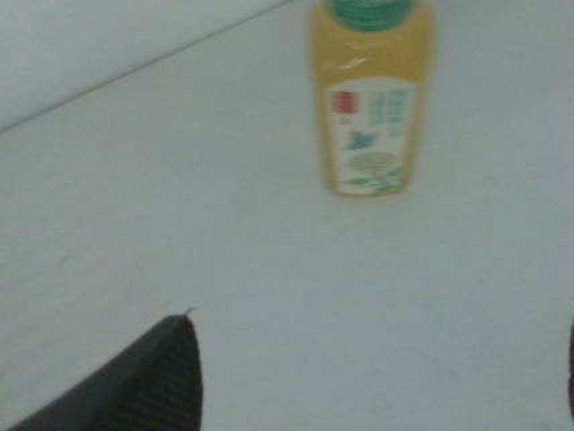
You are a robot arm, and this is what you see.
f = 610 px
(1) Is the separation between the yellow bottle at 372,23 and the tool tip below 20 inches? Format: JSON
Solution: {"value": true}
